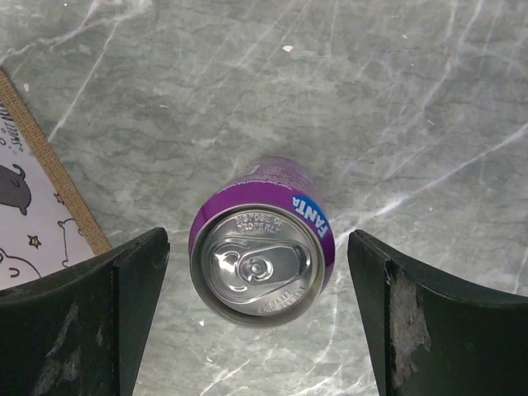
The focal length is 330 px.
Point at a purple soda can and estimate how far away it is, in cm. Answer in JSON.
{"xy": [262, 247], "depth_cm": 12.6}
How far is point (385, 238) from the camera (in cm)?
23.9
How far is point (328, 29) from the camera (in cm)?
20.9
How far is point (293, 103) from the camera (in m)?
0.222
